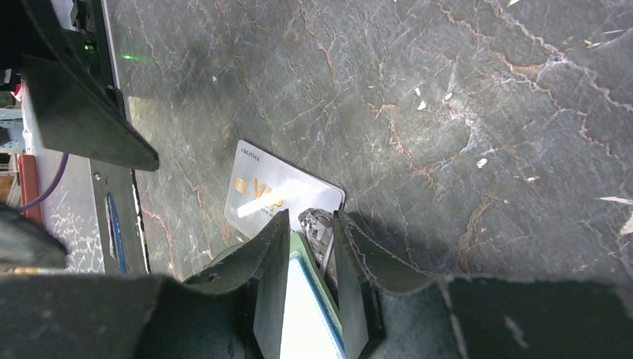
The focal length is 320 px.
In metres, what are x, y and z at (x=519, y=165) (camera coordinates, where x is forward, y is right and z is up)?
(0.105, 0.067, 0.005)

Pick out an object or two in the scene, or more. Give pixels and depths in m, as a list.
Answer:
- small mottled grey scrap (316, 228): 0.164 m

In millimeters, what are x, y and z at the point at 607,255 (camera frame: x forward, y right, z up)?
(92, 84, -21)

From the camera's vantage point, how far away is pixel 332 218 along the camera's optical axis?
157 millimetres

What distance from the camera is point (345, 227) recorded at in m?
0.117

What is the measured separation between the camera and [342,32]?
15.0cm

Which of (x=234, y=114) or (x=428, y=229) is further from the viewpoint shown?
(x=234, y=114)

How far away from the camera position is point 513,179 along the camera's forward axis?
106 mm

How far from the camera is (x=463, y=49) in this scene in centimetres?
11.6

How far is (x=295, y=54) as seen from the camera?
0.560ft

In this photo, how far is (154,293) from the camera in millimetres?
33

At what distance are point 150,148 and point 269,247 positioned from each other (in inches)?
5.97

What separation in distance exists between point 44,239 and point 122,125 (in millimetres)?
91

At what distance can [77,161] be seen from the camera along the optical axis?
1.456 ft

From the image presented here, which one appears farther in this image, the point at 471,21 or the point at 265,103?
the point at 265,103

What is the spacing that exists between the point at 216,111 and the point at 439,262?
17.1cm

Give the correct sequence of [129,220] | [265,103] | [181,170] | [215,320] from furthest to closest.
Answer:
[129,220], [181,170], [265,103], [215,320]

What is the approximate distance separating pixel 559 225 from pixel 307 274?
10.5 centimetres
